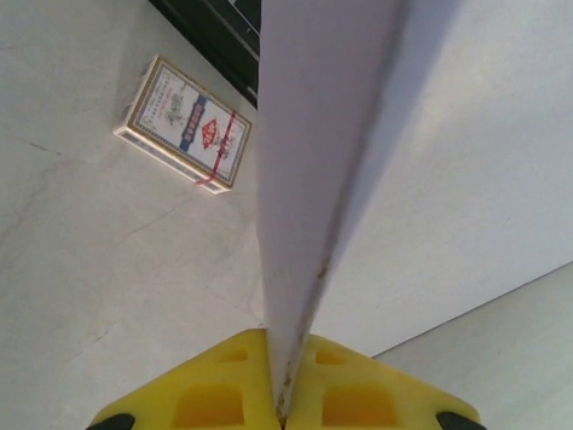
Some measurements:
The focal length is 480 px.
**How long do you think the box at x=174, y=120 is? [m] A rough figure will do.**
Roughly 0.09 metres.

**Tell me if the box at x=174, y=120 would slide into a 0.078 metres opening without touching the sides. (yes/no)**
Yes.

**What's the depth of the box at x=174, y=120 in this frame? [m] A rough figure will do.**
Roughly 0.32 metres.

